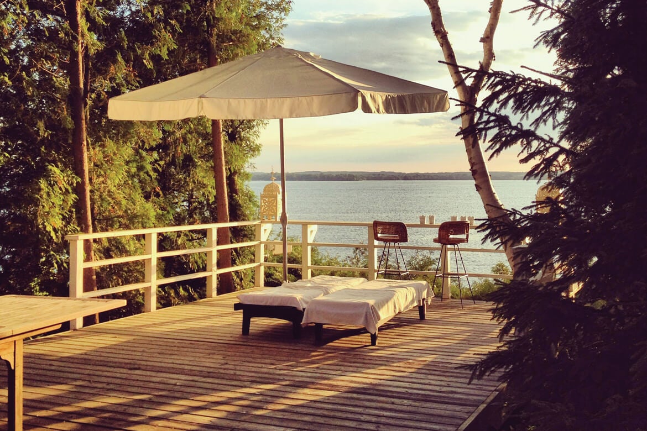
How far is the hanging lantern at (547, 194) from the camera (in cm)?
222.9
